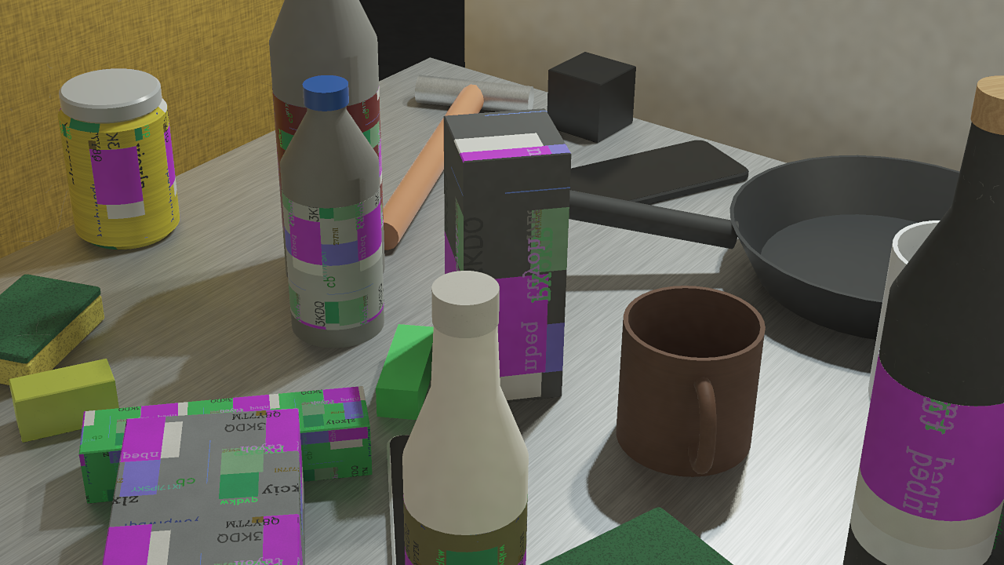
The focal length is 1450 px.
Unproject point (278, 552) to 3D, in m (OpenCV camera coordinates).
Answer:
(-0.114, 0.138, 0.741)

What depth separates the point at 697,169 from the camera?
1.258m

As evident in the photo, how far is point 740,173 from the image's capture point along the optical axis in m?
1.252

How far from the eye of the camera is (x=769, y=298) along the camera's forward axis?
1087 millimetres

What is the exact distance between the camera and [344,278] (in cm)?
99.5

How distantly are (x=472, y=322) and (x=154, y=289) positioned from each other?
51.6cm

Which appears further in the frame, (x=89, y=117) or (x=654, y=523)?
(x=89, y=117)

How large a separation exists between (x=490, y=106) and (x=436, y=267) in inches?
11.55

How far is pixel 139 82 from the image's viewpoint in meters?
1.116

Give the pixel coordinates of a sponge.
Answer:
[44,323]

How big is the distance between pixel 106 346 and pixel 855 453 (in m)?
0.516

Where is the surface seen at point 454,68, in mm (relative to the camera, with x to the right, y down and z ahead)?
(-48, -216, 1470)

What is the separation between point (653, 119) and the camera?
1.449m

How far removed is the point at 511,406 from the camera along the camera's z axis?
37.95 inches

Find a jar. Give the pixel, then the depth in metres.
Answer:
(118, 158), 1.095 metres

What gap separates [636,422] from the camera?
2.954 feet

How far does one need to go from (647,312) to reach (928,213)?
14.48 inches

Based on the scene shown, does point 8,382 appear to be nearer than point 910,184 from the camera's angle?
Yes

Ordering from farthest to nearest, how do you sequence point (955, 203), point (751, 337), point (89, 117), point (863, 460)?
point (89, 117)
point (751, 337)
point (863, 460)
point (955, 203)
